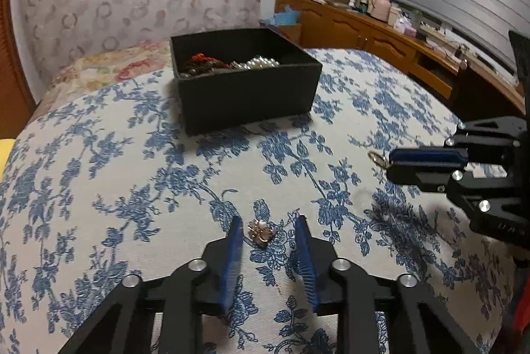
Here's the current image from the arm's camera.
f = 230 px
What's the actual width across the small rose-gold flower ornament?
1.8 cm.
Based on this photo, what's the distance between the wooden sideboard seen at (379, 35) and the black open box seen at (248, 90)?
143.3 cm.
